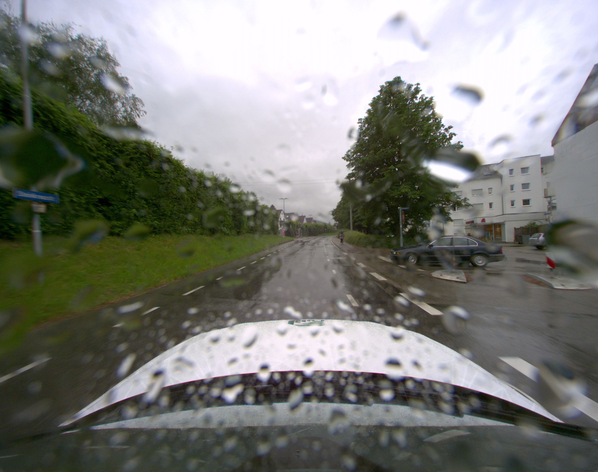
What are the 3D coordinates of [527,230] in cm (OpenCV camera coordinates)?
(2760, -56, 2756)

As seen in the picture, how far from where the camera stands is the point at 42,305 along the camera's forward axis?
4.40 m

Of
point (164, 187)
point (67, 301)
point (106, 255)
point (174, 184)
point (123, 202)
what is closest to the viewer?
point (67, 301)

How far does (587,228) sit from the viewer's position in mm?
20764

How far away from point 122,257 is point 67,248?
1320 mm

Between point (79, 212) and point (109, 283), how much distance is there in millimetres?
3296

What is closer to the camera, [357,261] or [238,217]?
[357,261]

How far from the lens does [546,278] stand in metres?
6.56

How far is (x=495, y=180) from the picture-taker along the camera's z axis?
1705 inches

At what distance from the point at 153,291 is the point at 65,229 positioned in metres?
3.65

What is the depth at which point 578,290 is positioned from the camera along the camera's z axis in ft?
19.8

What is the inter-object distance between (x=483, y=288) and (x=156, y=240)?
1277cm

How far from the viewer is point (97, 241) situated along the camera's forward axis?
7951mm

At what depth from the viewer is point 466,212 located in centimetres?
4516

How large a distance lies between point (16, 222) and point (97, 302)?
352 centimetres

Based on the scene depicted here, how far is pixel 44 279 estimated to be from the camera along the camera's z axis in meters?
5.00

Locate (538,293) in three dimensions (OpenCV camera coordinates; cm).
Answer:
(576, 141, 549)

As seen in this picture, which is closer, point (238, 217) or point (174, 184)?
point (174, 184)

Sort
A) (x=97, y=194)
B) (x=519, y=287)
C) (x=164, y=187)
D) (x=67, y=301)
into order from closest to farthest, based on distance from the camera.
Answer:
1. (x=67, y=301)
2. (x=519, y=287)
3. (x=97, y=194)
4. (x=164, y=187)

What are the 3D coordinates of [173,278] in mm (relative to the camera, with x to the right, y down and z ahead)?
(-4536, 1505, 7811)

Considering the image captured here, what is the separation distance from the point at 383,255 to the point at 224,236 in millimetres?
13179

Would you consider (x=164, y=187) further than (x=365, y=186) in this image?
No

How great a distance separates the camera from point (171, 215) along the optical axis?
40.8 ft
